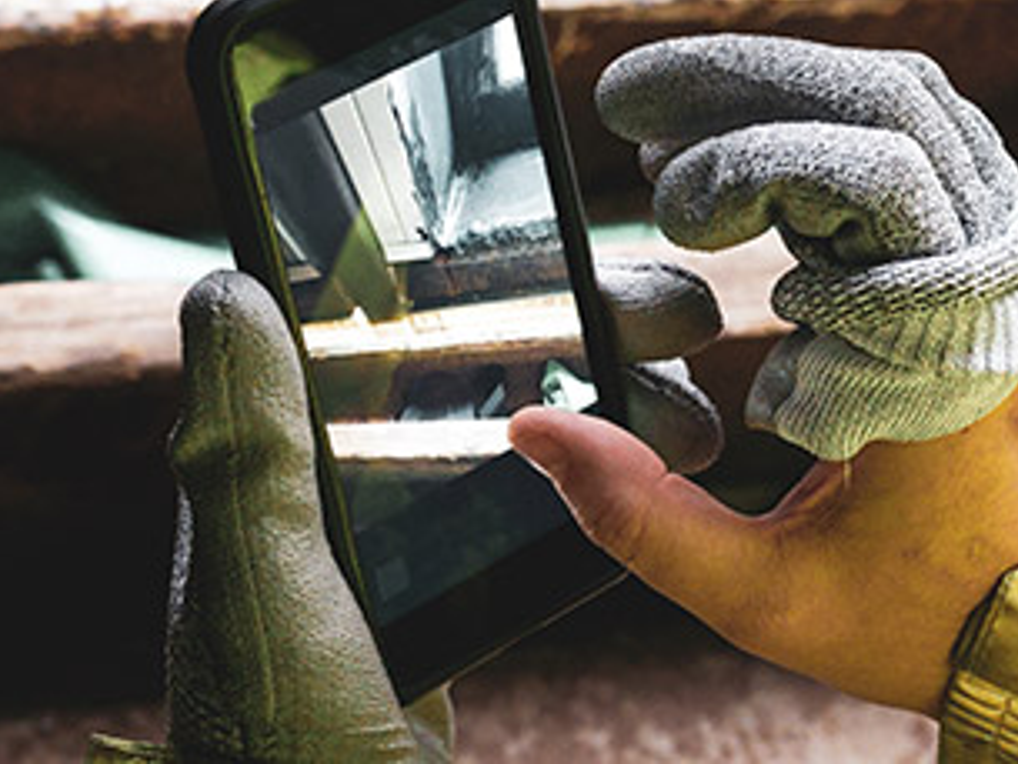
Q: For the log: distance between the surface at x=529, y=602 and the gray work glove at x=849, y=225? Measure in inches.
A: approx 5.2 in
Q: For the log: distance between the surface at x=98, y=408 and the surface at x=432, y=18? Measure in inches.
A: approx 8.0 in
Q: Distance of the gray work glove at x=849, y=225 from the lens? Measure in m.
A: About 0.437 m.
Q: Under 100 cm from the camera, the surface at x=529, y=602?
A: yes
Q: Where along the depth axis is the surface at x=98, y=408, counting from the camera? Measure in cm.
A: 61.3 cm or so.
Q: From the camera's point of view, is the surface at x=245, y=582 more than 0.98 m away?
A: no
